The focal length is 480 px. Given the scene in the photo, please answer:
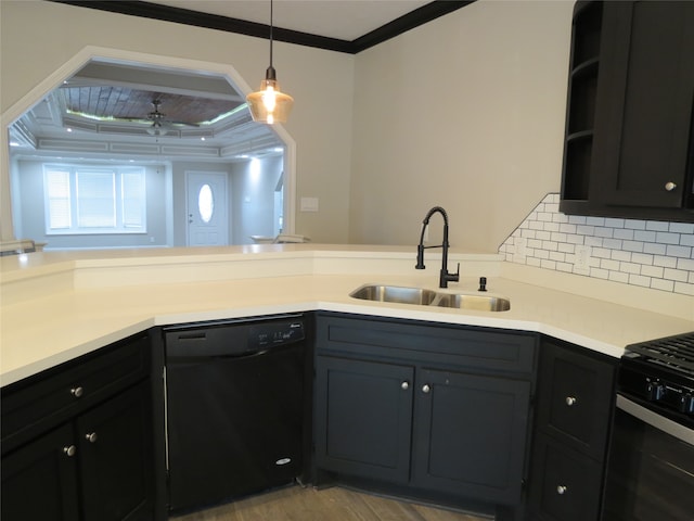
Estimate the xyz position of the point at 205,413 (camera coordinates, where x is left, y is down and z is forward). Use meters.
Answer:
(0.57, 0.61, 1.92)

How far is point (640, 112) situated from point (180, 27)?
308 cm

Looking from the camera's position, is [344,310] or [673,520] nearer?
[673,520]

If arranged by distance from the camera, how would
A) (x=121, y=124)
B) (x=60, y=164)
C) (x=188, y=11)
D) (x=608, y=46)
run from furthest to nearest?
(x=60, y=164) > (x=121, y=124) > (x=188, y=11) > (x=608, y=46)

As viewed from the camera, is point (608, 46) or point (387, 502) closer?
point (608, 46)

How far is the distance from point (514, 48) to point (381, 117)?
1.33m

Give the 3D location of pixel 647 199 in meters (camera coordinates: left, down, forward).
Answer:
(-1.06, -0.22, 1.68)

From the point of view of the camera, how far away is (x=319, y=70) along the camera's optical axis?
13.1 feet

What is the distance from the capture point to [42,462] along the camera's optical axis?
4.39ft

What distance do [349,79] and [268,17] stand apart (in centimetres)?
88

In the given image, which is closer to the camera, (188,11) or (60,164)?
(188,11)

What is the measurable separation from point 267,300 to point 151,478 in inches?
32.0

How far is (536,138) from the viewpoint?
2.57 metres

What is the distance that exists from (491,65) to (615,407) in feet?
6.86

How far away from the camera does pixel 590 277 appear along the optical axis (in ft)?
7.54

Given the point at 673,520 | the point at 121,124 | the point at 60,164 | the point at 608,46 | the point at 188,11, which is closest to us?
the point at 673,520

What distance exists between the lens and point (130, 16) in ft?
10.8

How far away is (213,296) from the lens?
2080 mm

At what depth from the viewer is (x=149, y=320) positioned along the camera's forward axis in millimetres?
1726

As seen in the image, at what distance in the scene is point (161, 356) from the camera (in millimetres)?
1801

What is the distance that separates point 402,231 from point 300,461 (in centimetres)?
197

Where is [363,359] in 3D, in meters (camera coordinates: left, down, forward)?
(-0.07, 0.43, 2.06)

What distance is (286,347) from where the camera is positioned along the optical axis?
2.04 metres
